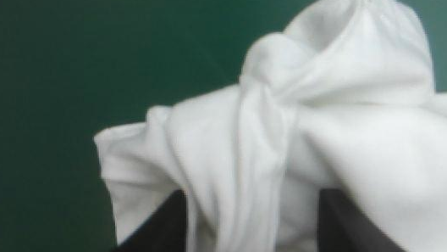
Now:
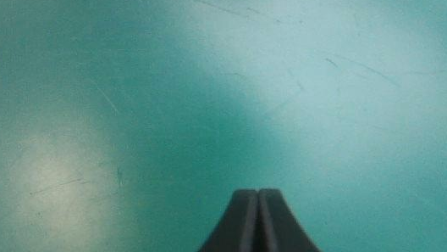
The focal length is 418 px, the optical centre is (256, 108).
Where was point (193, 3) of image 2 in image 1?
out of view
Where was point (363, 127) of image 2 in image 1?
out of view
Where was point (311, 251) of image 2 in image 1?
on the gripper
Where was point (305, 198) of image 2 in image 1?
out of view
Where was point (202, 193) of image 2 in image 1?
out of view
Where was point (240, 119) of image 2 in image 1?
out of view
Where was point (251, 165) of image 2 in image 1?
out of view
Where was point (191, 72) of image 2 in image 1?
out of view
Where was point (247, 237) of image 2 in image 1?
on the gripper
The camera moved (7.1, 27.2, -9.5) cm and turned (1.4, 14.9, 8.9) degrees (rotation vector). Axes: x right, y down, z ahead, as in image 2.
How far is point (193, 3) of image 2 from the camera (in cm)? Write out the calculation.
Match in image 1: out of view, so can't triangulate
Depth ≈ 25.0 cm
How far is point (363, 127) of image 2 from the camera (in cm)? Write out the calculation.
Match in image 1: out of view, so can't triangulate
Depth ≈ 26.5 cm
